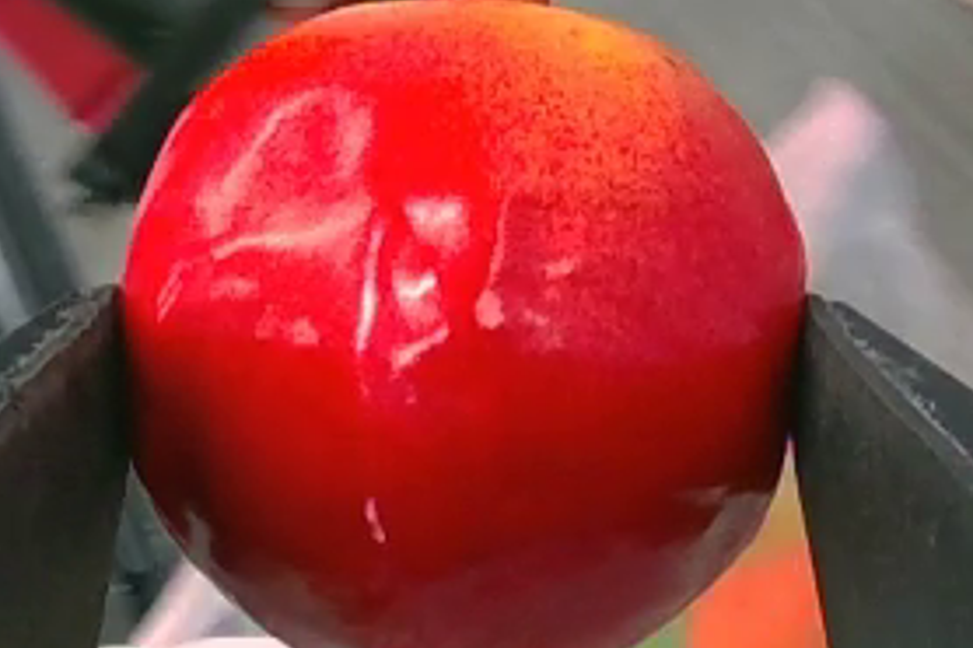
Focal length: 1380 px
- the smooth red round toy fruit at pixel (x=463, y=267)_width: 0.07 m
